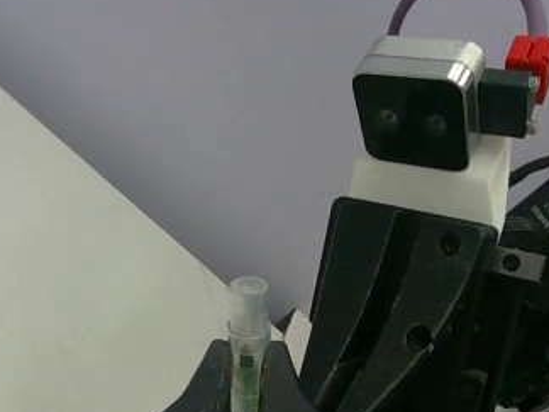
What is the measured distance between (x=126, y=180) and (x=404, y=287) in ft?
1.962

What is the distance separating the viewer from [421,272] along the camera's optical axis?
0.213m

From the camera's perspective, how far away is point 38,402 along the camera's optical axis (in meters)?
0.454

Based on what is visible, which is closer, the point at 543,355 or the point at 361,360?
the point at 361,360

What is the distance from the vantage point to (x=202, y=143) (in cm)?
74.1

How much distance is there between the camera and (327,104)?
2.306 ft

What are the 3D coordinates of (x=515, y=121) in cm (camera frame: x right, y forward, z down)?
(8.2, 22.6, -2.8)

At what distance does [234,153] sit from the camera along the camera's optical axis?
738 mm

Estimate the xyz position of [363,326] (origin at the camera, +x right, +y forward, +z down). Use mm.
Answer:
(29, 214, 40)

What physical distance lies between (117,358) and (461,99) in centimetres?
40.8

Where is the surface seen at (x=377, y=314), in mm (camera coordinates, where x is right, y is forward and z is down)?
(34, 219, 36)

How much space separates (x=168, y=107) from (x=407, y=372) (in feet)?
1.908

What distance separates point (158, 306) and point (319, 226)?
21.2 centimetres

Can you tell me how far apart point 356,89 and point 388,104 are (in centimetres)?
1.2

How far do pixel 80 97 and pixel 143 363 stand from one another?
1.095ft

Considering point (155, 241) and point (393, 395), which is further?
point (155, 241)

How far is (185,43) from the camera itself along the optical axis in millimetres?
711

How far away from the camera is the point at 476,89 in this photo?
224mm

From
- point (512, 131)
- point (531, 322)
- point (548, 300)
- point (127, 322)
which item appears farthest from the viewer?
point (127, 322)

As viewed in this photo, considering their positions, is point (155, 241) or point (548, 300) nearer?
point (548, 300)

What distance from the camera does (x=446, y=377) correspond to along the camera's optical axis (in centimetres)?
21.4

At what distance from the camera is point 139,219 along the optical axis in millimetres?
718

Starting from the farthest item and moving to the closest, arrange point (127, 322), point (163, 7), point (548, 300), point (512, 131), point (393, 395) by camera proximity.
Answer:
1. point (163, 7)
2. point (127, 322)
3. point (548, 300)
4. point (512, 131)
5. point (393, 395)
